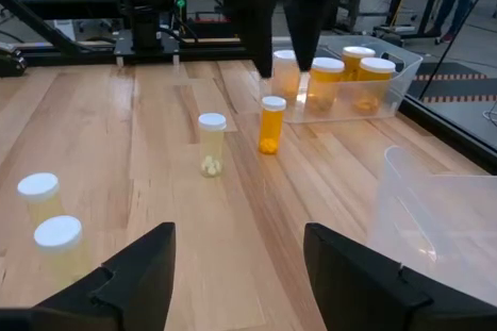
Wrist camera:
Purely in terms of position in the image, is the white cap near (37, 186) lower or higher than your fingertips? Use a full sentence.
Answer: The white cap near (37, 186) is higher in the image.
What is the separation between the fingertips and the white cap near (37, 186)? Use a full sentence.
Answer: The white cap near (37, 186) sits 19.0 cm from the gripper's fingertips.
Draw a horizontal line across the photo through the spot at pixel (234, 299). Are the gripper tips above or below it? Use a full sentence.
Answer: In the photo, the gripper tips are above the spot at pixel (234, 299).
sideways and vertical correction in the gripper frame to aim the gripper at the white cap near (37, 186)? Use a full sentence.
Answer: To line the gripper up with the white cap near (37, 186) in its own frame, it should move 13.5 cm to the left and 3.7 cm down.
